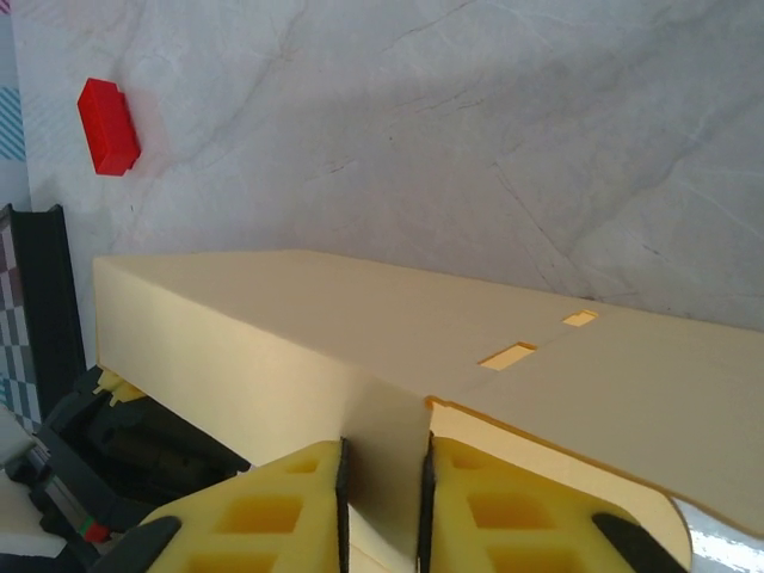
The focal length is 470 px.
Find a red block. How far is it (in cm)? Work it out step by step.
Location: (106, 125)
Edge pixels: (96, 79), (122, 175)
Span in the image = √((122 - 96)² + (175 - 79)²) = 99 px
Real span ≈ 7.1 cm
Depth = focal length · real span / span in the image = 470 · 7.1 / 99 = 33.7 cm
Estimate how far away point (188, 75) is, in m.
0.297
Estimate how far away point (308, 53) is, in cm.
22.5
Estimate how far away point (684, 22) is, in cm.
12.9
